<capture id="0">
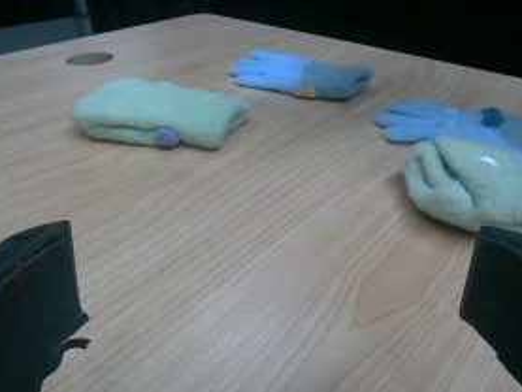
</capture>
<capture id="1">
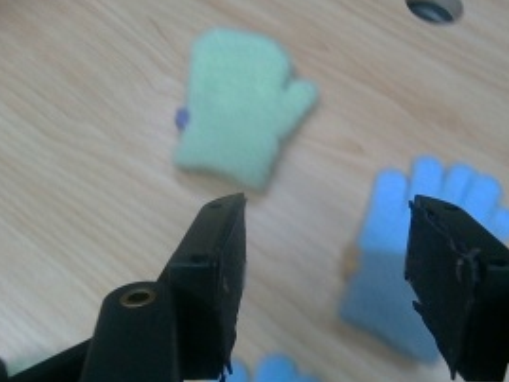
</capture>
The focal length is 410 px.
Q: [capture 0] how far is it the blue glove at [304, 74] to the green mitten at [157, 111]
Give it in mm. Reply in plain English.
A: My estimate is 154 millimetres.
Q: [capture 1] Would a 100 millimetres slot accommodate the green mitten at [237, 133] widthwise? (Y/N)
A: Y
